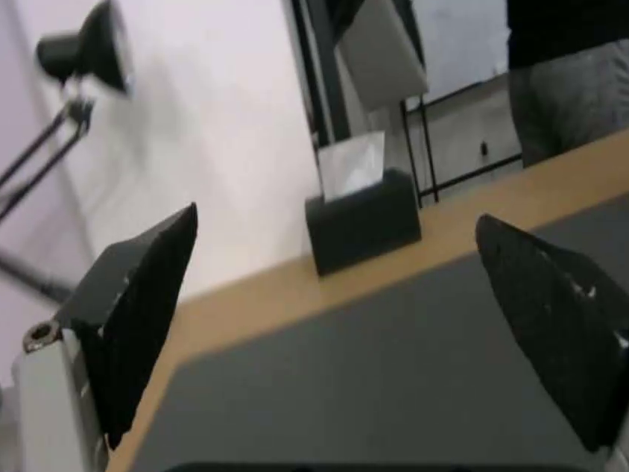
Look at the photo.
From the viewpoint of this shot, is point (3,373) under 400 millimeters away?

no

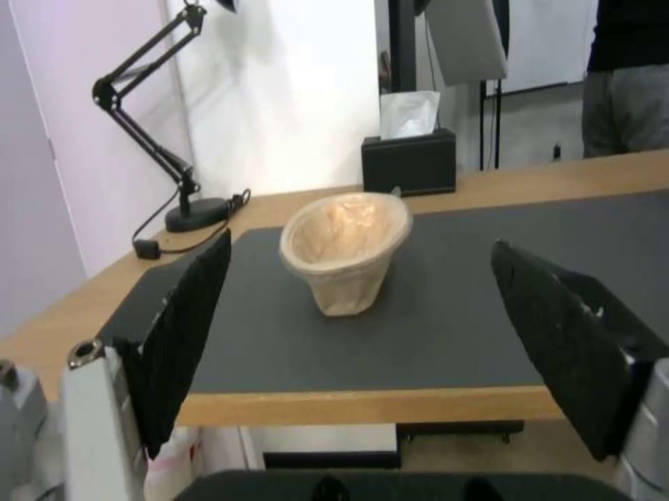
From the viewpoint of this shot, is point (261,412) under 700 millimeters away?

yes

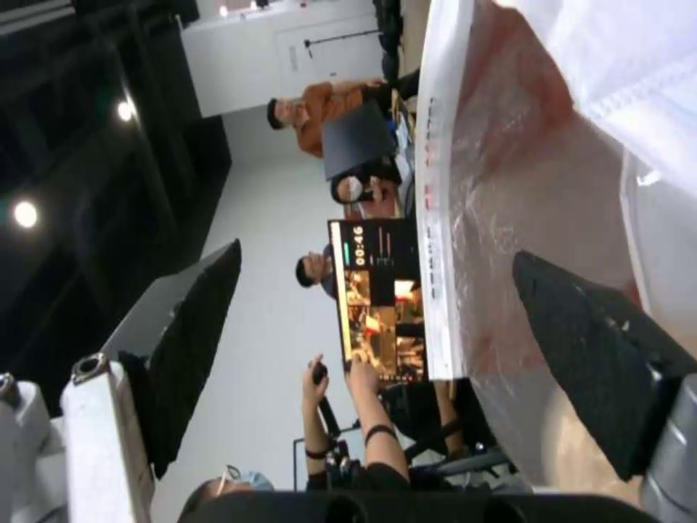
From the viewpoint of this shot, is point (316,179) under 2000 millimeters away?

no

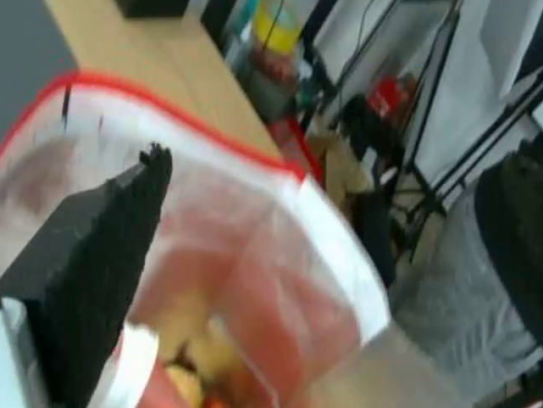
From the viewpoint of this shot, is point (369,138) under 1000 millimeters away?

no

